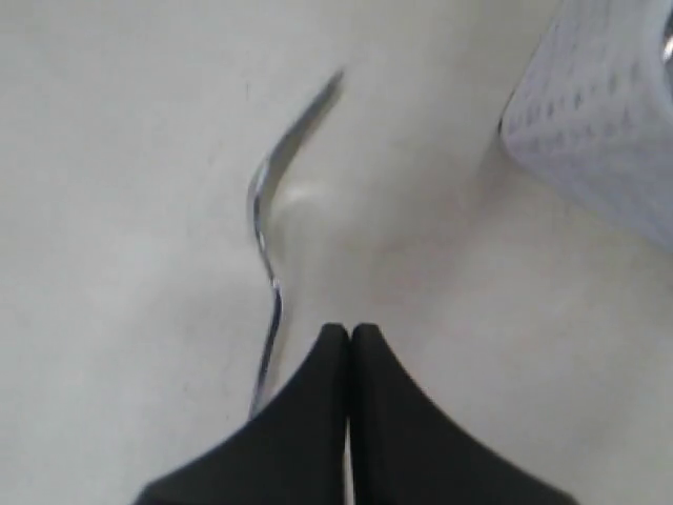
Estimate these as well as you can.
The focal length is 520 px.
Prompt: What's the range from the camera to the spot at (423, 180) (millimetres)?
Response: 168 millimetres.

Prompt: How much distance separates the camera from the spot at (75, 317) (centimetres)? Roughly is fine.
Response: Somewhere near 16 centimetres.

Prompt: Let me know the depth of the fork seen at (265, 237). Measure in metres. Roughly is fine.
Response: 0.17 metres, roughly.

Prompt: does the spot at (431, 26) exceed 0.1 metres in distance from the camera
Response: yes

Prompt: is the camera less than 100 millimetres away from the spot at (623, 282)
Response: no

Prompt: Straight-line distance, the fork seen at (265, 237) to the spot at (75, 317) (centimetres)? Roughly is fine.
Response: roughly 6 centimetres

